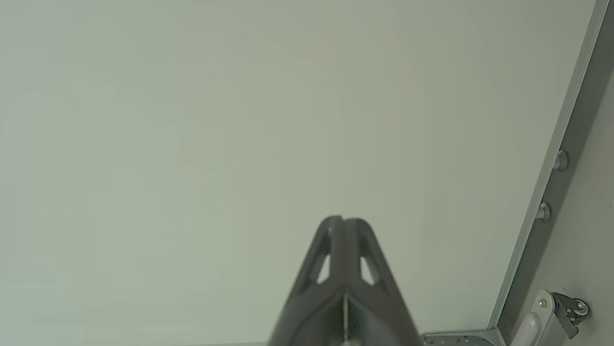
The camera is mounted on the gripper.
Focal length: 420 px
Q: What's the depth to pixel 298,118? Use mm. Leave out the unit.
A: 648
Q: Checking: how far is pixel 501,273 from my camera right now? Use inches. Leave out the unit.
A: 32.1
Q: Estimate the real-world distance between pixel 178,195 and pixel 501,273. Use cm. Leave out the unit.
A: 63.4
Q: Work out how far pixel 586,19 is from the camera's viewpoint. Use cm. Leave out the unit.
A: 57.9
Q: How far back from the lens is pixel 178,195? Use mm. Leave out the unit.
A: 695
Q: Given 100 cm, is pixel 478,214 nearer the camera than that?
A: yes
